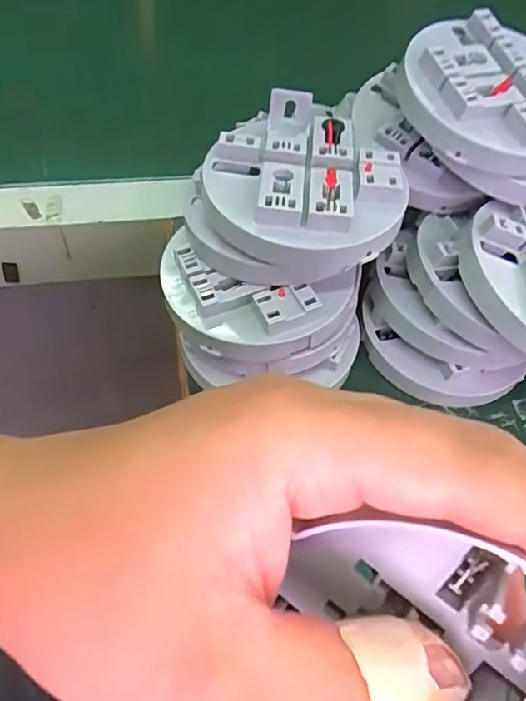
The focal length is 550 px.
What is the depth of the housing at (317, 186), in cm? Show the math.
Endpoints: (235, 127), (373, 259)
Real span ~ 9.9 cm
Span in pixels = sqrt((373 - 235)**2 + (259 - 127)**2) = 191 px
Distance from the camera = focal length * real span / span in pixels = 550 * 9.9 / 191 = 28.5 cm
